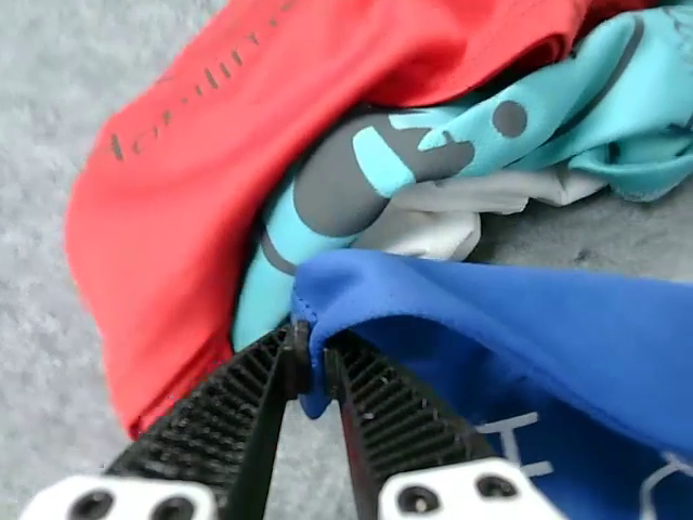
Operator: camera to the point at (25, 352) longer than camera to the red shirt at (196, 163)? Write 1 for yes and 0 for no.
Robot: 1
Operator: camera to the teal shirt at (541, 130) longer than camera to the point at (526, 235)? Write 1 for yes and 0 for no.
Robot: 0
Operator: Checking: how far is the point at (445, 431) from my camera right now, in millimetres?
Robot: 89 mm
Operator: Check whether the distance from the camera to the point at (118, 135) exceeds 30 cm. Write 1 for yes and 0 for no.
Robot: 0
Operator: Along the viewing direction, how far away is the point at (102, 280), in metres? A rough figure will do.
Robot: 0.15 m
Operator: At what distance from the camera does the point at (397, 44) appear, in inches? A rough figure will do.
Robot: 5 in
